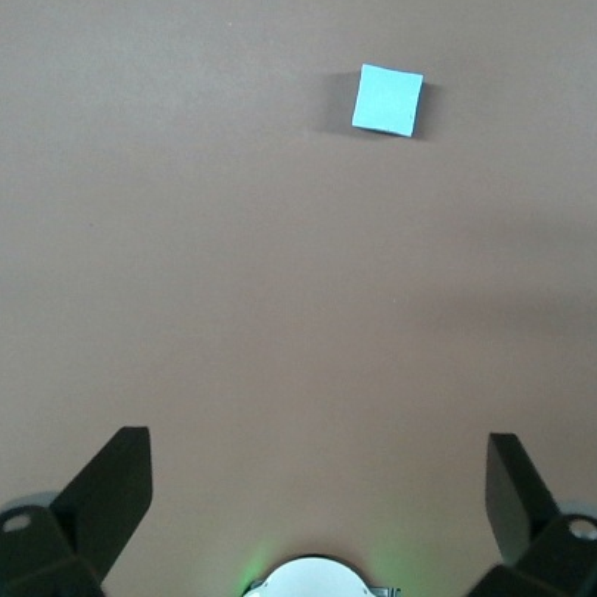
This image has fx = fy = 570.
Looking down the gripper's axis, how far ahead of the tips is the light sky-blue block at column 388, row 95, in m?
0.402 m
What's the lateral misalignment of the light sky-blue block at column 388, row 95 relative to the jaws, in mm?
right by 41 mm
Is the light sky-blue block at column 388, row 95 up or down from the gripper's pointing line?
up
